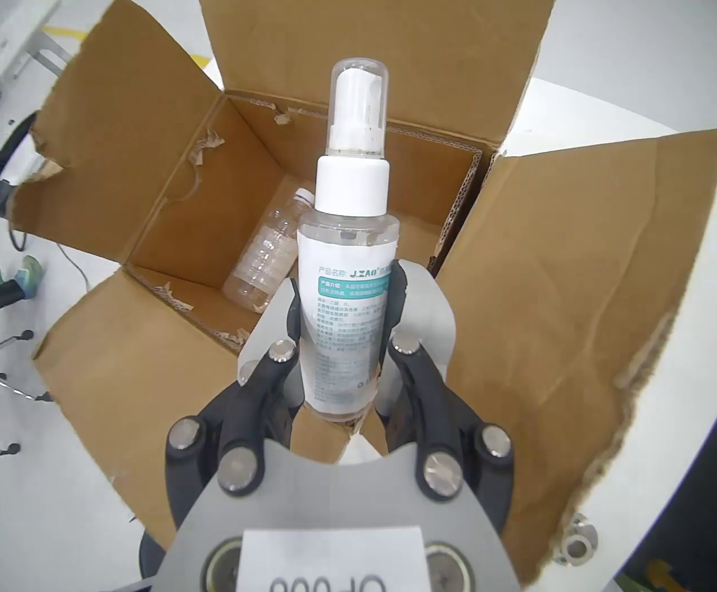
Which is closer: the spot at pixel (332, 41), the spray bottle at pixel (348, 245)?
the spray bottle at pixel (348, 245)
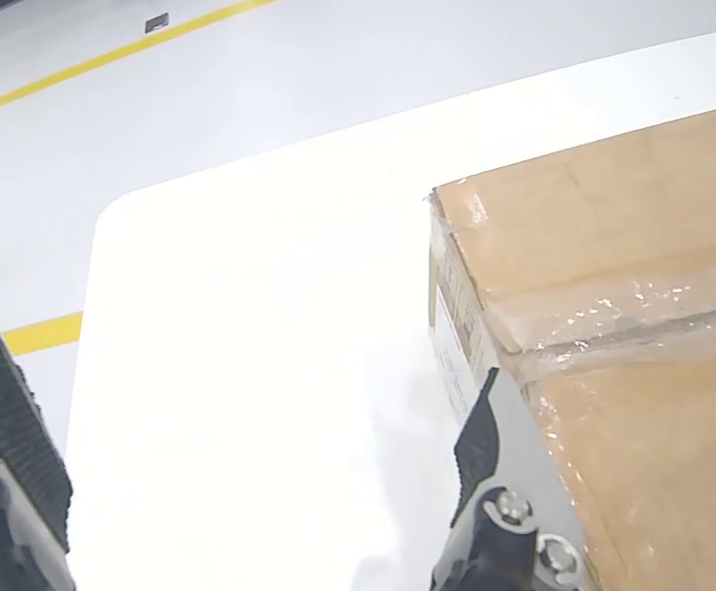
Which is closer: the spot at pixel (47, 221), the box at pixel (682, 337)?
the box at pixel (682, 337)
